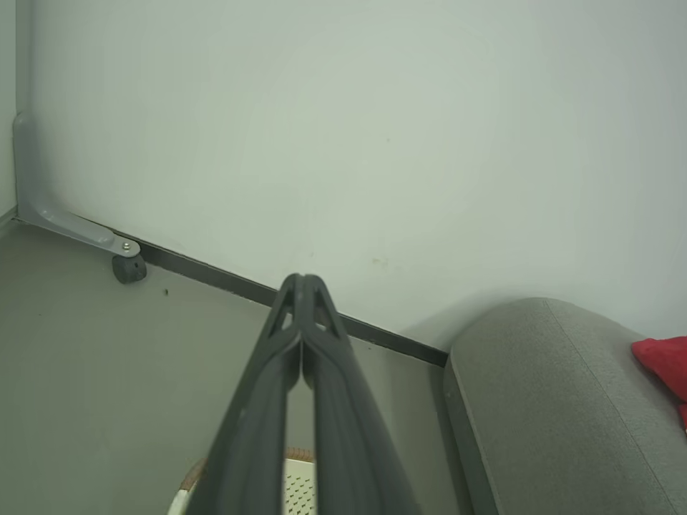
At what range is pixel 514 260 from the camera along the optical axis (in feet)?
2.35

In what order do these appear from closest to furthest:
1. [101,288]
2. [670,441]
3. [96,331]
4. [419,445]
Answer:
[670,441]
[96,331]
[101,288]
[419,445]

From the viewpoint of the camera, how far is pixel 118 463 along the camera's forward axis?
418 millimetres

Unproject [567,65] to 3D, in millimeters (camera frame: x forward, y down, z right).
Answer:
(516, -268, 311)

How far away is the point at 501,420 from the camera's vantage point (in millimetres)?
603

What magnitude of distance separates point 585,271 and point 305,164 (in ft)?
1.95

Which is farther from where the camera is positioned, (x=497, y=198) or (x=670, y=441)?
(x=497, y=198)

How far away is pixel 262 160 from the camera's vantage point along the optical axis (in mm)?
580

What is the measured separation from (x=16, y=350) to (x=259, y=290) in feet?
1.43

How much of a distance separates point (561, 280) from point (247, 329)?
2.134 ft

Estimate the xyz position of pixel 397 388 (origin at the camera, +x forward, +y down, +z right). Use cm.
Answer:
(79.8, 30.0, 12.4)

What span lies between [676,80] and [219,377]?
0.84 metres

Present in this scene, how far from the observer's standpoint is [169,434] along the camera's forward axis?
479 mm

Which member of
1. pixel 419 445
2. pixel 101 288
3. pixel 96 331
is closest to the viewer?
pixel 96 331

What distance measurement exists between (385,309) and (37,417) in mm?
651

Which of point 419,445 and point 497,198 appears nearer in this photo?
point 497,198

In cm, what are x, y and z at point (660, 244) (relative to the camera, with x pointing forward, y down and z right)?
(69.9, -2.3, 59.6)

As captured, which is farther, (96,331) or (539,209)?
(539,209)

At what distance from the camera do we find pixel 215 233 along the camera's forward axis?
26.11 inches

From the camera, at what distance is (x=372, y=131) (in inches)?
22.08

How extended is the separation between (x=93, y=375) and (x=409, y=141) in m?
0.62

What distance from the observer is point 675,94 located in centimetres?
53.9

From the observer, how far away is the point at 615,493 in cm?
43.7
